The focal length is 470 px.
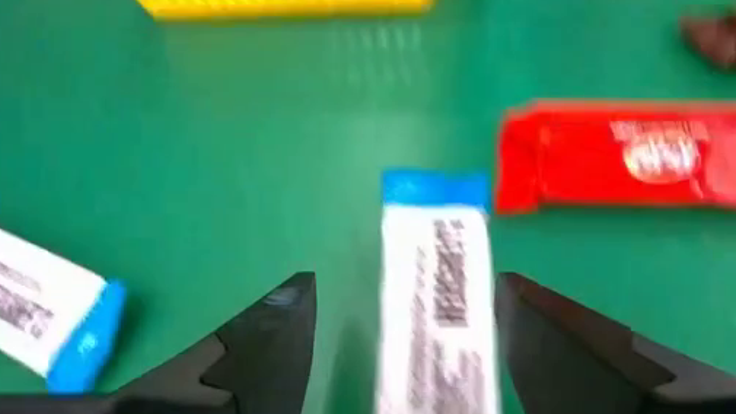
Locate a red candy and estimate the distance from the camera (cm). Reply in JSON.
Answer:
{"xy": [650, 159], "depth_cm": 13.9}

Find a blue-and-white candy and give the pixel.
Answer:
(436, 324)

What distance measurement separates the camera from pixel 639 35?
0.607 ft

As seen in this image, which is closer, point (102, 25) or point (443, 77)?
point (443, 77)

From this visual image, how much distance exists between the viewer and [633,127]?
0.142 m

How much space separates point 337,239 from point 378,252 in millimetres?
14

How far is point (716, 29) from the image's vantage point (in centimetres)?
16.4

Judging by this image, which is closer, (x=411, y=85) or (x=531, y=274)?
(x=531, y=274)

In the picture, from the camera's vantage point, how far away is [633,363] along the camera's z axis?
2.49 inches

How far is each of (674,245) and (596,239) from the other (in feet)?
0.074

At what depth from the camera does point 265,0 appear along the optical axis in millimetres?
202

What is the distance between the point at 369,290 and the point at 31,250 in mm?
111

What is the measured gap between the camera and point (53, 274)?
14.6 cm

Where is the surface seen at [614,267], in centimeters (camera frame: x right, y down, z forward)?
(7.3, 1.8, 13.7)

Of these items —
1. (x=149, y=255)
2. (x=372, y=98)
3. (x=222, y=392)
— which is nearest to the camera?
(x=222, y=392)

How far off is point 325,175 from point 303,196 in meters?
0.011

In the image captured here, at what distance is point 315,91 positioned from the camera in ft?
0.610

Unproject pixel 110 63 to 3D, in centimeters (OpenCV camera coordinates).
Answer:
(-11.3, -6.3, 20.7)

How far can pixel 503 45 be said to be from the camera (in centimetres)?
19.0
